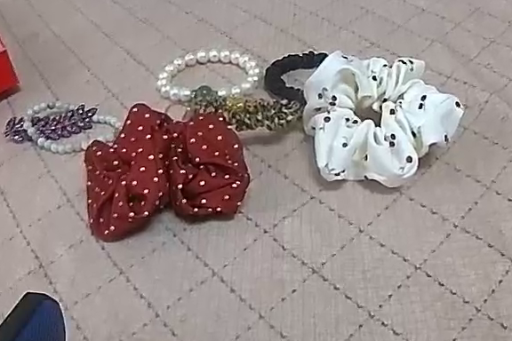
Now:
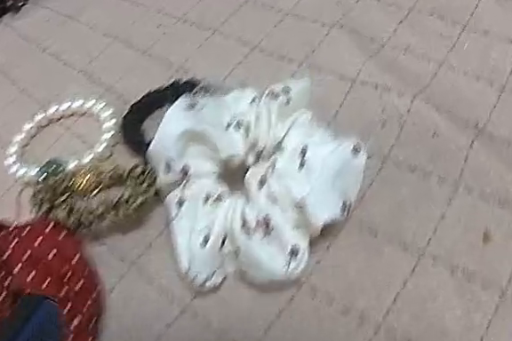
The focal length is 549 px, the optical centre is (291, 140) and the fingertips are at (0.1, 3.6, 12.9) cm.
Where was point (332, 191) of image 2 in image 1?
[439, 125]
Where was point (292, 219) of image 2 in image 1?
[410, 139]
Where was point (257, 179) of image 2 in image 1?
[388, 111]
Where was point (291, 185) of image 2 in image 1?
[410, 118]
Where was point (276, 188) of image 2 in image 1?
[401, 118]
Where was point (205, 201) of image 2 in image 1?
[346, 121]
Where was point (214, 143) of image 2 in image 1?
[357, 84]
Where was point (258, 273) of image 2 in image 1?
[380, 171]
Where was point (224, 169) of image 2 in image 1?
[357, 106]
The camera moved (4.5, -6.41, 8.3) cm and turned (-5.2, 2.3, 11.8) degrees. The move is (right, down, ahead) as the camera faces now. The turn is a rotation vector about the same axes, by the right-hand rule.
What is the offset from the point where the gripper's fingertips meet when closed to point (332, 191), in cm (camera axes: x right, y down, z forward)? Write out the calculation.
Same point in image 1: (439, 125)
Lens distortion: small
Corrected for the turn = (439, 125) rotated by (5.2, -2.3, -11.8) degrees = (406, 48)
Disparity in y = 48 − 191 = -143 px
Pixels from centre = 48 − 140 = -92 px
Depth = (focal length × move down − pixels from centre × move ahead) ÷ disparity = (549 × (-6.41) − (-92) × 8.3) ÷ (-143) = (-3519.09 − (-763.6)) ÷ (-143) = -2755.49 ÷ (-143) = 19.3 cm
Right of the camera = (x − centre x) × depth ÷ focal length = (332 − 291) × 19.3 ÷ 549 = 1.4 cm
Down from the camera = (y − centre y) × depth ÷ focal length = (191 − 140) × 19.3 ÷ 549 = 1.8 cm
Offset = (right, down, depth) − fingertips = (1.4, 1.8, 19.3) − (0.1, 3.6, 12.9) = (1.3, -1.8, 6.4) cm
Would the fingertips close on that exact spot? no
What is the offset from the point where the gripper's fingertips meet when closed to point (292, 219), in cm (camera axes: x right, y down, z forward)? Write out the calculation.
Same point in image 1: (410, 139)
Lens distortion: small
Corrected for the turn = (410, 139) rotated by (5.2, -2.3, -11.8) degrees = (380, 67)
Disparity in y = 67 − 219 = -152 px
Pixels from centre = 67 − 140 = -73 px
Depth = (focal length × move down − pixels from centre × move ahead) ÷ disparity = (549 × (-6.41) − (-73) × 8.3) ÷ (-152) = (-3519.09 − (-605.9)) ÷ (-152) = -2913.19 ÷ (-152) = 19.2 cm
Right of the camera = (x − centre x) × depth ÷ focal length = (292 − 291) × 19.2 ÷ 549 = 0.0 cm
Down from the camera = (y − centre y) × depth ÷ focal length = (219 − 140) × 19.2 ÷ 549 = 2.8 cm
Offset = (right, down, depth) − fingertips = (0.0, 2.8, 19.2) − (0.1, 3.6, 12.9) = (-0.1, -0.8, 6.3) cm
Would the fingertips close on that exact spot? no
